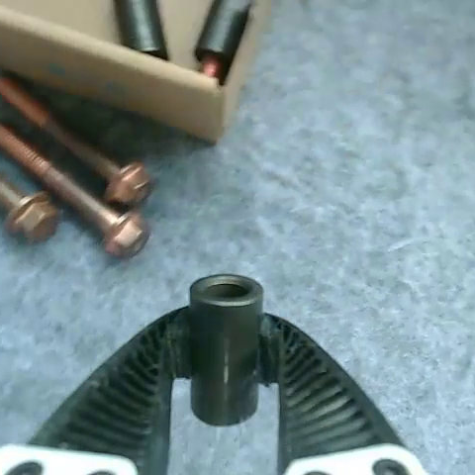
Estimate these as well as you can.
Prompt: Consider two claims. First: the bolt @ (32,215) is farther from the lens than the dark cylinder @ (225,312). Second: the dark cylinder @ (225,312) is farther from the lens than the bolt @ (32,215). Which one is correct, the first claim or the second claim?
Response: the first claim

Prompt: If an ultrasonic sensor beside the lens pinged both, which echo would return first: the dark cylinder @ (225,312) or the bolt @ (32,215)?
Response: the dark cylinder

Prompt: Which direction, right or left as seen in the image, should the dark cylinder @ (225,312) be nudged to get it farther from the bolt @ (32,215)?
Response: right

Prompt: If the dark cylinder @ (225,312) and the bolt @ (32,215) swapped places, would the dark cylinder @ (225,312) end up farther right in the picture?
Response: no

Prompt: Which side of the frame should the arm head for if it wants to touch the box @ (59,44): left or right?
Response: left

